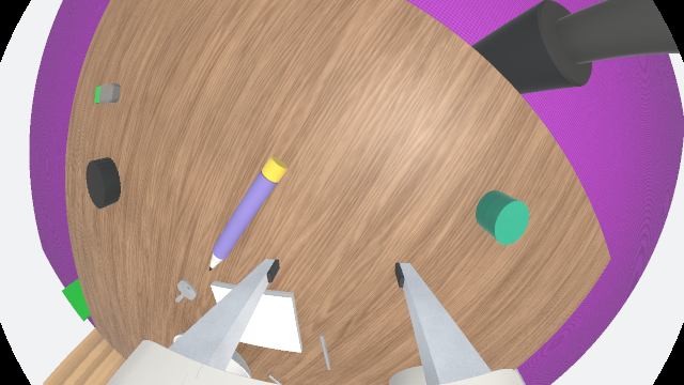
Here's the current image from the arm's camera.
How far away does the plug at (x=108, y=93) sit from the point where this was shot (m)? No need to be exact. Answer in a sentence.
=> The plug at (x=108, y=93) lies at roughly 0.13 meters from the camera.
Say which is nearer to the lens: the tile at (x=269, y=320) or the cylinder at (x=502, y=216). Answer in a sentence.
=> Of the cylinder at (x=502, y=216) and the tile at (x=269, y=320), the one nearer the lens is the cylinder.
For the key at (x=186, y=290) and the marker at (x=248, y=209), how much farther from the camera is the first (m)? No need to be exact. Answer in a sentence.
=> From the camera, the key at (x=186, y=290) is more distant than the marker at (x=248, y=209) by 0.04 meters.
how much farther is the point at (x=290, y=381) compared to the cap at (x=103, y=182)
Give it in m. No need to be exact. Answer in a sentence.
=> Measured from the camera, the point at (x=290, y=381) sits behind the cap at (x=103, y=182) by 0.09 meters.
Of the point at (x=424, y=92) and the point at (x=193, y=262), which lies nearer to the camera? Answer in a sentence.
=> Weighing the point at (x=424, y=92) against the point at (x=193, y=262) for camera distance, the nearer is the point at (x=424, y=92).
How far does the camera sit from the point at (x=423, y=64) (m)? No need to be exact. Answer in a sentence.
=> In this image, the depth of the point at (x=423, y=64) is roughly 0.14 meters.
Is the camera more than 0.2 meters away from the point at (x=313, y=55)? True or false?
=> false
